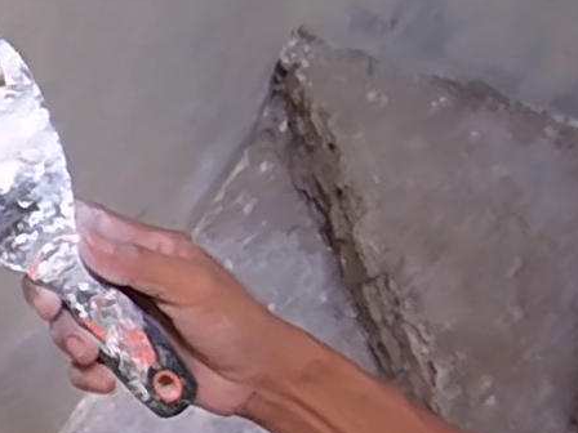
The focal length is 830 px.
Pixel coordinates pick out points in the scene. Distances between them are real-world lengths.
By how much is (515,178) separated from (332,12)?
42.9 centimetres

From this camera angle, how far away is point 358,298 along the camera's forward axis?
1.432 metres

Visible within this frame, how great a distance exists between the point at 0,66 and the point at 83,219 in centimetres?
8.5

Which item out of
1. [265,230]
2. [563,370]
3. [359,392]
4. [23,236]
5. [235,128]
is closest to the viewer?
[23,236]

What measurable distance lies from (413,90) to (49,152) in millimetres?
1205

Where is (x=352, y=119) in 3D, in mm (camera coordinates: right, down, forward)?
(110, -173, 1499)

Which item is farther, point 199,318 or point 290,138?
point 290,138

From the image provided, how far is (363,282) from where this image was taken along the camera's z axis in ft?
4.456

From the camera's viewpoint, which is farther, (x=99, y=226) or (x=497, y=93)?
(x=497, y=93)

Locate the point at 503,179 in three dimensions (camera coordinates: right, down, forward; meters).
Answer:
(0.365, -0.064, 1.503)

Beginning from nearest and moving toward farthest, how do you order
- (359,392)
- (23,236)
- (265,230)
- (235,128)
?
(23,236), (359,392), (235,128), (265,230)

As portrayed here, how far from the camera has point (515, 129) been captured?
1496 mm

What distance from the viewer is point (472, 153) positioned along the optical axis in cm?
152.4

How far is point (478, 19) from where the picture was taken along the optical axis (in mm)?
1445

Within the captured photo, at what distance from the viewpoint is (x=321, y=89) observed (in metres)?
1.495

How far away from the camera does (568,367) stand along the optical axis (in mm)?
1223

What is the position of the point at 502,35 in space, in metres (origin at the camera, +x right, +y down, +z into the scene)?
(0.350, -0.303, 1.442)

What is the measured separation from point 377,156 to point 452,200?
0.140 meters

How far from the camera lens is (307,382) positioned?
433 mm

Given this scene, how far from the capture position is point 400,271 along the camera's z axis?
4.305 ft

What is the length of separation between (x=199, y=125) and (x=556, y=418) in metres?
0.644

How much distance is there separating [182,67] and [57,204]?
734 millimetres

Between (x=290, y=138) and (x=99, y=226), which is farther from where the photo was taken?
(x=290, y=138)
